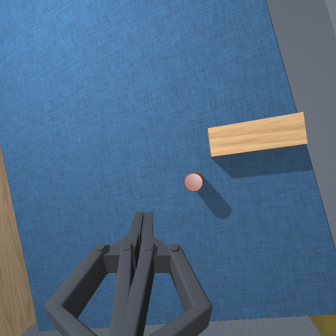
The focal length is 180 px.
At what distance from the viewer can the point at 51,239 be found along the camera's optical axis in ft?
1.334

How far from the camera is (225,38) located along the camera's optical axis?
32.3 cm

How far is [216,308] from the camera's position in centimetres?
33.2

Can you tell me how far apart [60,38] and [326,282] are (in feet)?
2.295

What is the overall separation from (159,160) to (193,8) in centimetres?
29.1

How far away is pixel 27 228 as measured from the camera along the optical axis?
421 mm

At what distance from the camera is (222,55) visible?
1.062 ft

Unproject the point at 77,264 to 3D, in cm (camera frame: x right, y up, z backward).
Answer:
(-20.1, -21.4, -39.3)

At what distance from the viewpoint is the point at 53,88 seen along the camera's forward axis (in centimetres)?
40.0

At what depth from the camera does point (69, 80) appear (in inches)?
15.42

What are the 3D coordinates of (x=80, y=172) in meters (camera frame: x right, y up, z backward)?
(-0.191, -0.010, -0.388)

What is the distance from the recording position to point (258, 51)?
31.1 cm

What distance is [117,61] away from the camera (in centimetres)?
36.7

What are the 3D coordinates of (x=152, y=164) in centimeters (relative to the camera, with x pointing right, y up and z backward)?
(-3.2, 0.7, -35.4)

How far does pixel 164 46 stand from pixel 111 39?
116mm
